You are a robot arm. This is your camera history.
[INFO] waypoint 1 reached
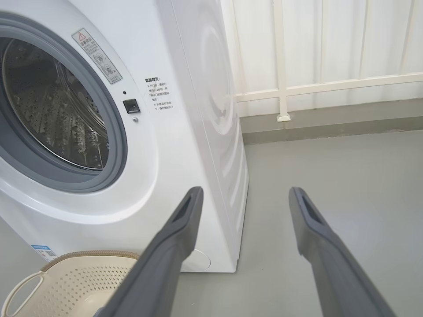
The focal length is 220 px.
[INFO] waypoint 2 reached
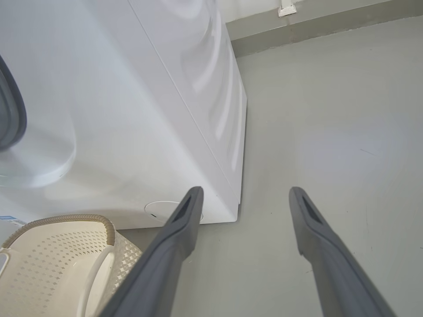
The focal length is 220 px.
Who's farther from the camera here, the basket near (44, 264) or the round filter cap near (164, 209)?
The basket.
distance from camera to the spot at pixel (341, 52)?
64.4 centimeters.
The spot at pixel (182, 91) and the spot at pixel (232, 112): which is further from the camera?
The spot at pixel (232, 112).
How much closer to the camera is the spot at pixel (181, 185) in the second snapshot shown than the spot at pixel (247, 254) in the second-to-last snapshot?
25.8 centimeters.
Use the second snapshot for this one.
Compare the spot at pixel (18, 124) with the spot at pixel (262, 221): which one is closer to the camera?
The spot at pixel (18, 124).
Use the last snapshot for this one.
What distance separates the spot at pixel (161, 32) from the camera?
23.7 centimeters.
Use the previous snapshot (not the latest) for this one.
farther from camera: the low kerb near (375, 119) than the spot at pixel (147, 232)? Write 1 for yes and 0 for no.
1
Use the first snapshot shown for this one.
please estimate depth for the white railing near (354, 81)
92.4 centimeters.
